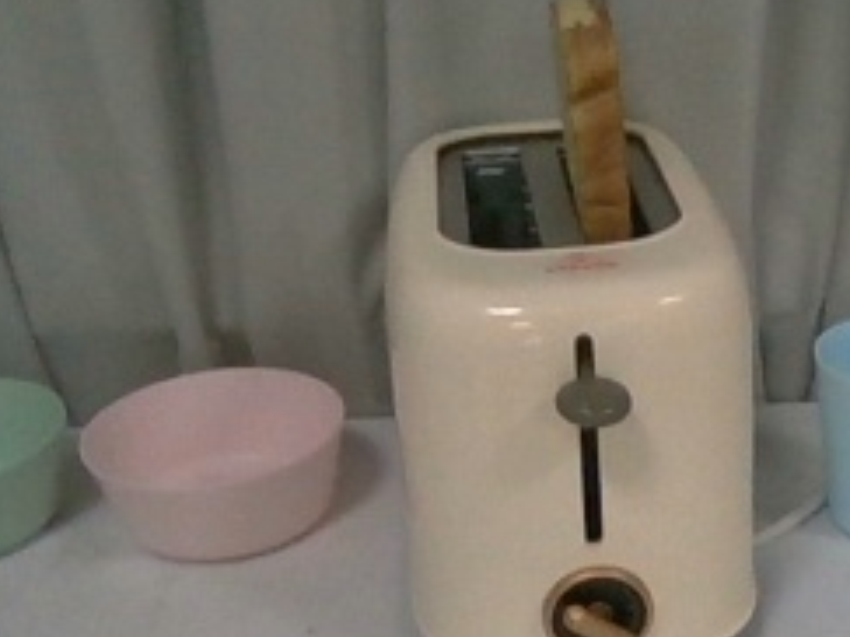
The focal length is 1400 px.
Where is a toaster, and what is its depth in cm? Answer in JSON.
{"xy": [571, 376], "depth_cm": 46.0}
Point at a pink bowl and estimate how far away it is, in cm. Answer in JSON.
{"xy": [173, 435], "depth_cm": 67.2}
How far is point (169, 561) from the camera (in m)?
0.616
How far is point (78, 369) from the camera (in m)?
0.710
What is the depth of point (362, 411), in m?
0.716
